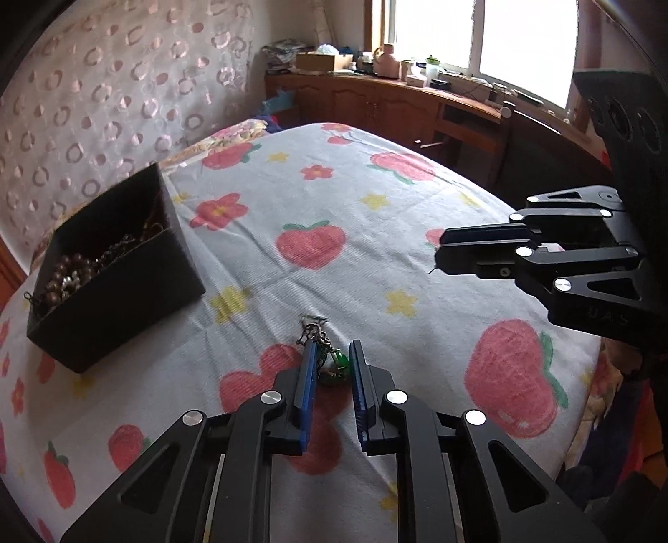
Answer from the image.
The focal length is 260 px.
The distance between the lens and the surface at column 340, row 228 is 19.3 centimeters.
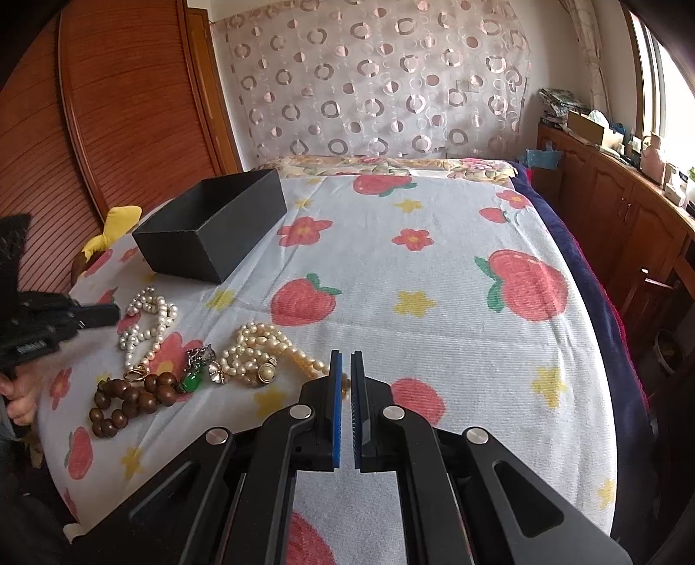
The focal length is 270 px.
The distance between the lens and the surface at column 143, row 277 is 25.6 centimeters.
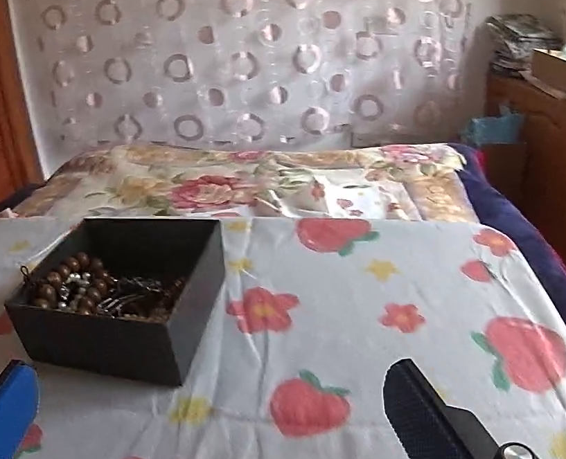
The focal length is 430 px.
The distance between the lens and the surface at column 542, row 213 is 157.9 centimeters.
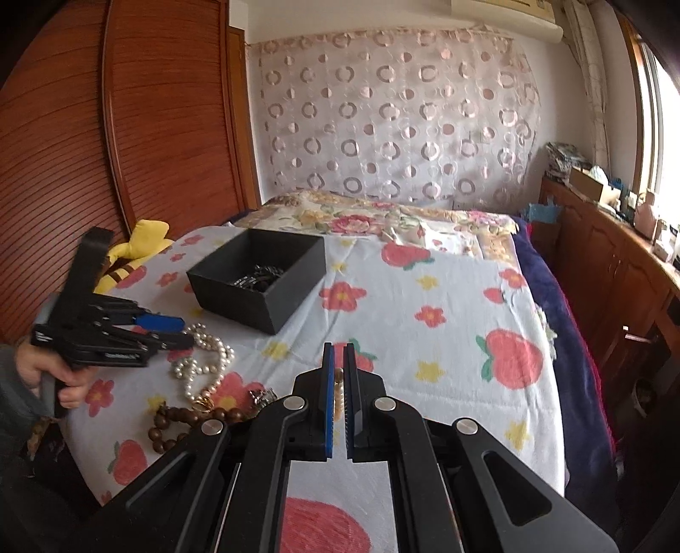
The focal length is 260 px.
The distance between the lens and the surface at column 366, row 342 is 25.6 centimeters.
